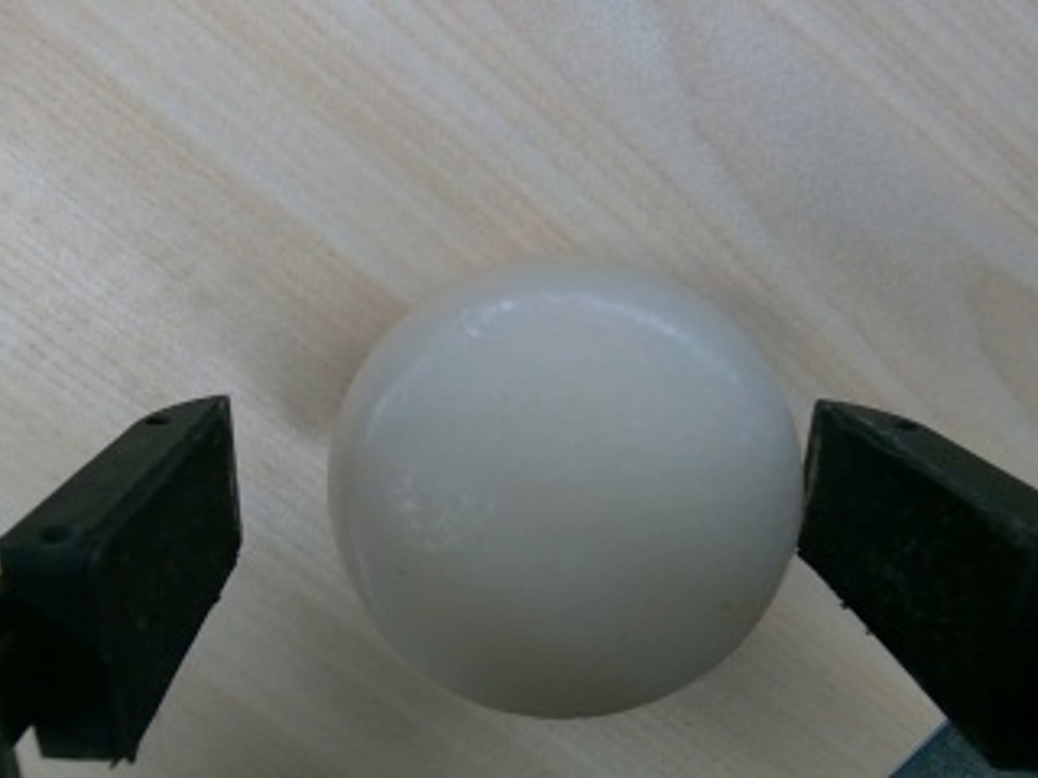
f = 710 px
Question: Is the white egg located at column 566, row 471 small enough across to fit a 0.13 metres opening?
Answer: Yes

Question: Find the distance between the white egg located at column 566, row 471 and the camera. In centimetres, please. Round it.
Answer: It's roughly 10 centimetres from the lens.

